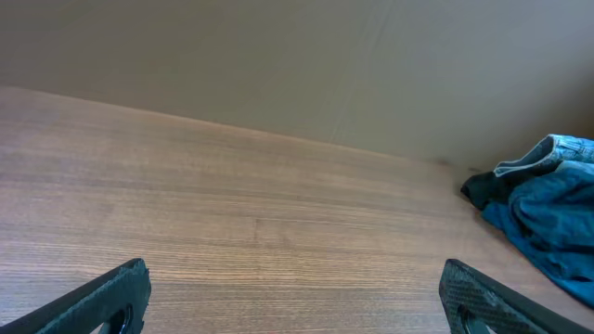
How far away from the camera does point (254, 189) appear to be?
17.33 inches

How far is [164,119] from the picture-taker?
55.3 centimetres

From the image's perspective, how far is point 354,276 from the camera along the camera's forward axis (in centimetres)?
34.8

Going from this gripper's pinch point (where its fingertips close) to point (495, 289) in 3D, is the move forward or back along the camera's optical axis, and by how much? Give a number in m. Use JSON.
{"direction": "back", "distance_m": 0.023}

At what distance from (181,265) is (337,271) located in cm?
17.0

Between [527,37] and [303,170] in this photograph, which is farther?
[527,37]

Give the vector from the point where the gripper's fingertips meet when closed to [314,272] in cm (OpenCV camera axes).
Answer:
(2.0, 8.3, 24.0)

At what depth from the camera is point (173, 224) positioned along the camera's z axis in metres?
0.339

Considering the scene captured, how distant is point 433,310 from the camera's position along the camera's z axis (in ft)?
1.102

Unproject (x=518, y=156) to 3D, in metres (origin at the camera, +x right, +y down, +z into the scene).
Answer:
(0.586, -0.031, 0.790)

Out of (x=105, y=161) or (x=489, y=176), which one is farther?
(x=489, y=176)

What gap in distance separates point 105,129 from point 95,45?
0.488ft

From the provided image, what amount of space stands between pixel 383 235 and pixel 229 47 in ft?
1.332

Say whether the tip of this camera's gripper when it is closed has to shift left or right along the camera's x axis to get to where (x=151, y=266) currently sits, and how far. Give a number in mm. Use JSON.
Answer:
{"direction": "left", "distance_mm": 138}

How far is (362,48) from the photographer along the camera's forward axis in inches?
22.34

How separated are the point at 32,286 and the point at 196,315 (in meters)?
0.132

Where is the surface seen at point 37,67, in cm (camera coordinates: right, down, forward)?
(-43.4, -16.9, 49.8)

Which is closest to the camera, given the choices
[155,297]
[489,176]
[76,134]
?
[155,297]

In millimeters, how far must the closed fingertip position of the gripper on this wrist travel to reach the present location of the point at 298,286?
236

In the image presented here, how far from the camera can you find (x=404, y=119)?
0.670m

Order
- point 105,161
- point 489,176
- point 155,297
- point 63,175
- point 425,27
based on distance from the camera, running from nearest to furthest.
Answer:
point 155,297, point 63,175, point 105,161, point 425,27, point 489,176

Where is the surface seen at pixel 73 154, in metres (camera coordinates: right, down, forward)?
(-0.296, -0.018, 0.395)

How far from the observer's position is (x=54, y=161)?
0.372 meters

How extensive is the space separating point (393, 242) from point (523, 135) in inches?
22.76

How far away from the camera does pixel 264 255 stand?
33.7 cm

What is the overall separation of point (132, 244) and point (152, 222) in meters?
0.037

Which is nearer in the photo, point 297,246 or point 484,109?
point 297,246
